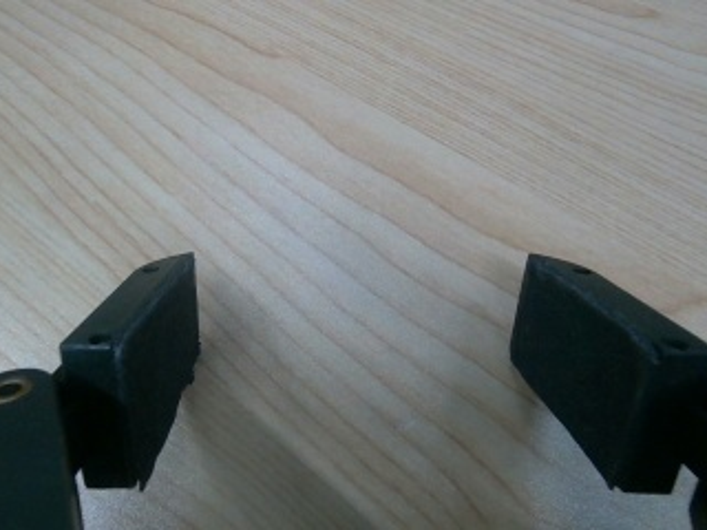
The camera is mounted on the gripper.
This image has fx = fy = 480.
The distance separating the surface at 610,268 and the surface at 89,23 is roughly 17.7cm.
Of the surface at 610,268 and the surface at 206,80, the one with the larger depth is the surface at 206,80.
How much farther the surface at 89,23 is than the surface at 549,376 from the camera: 7.3cm.
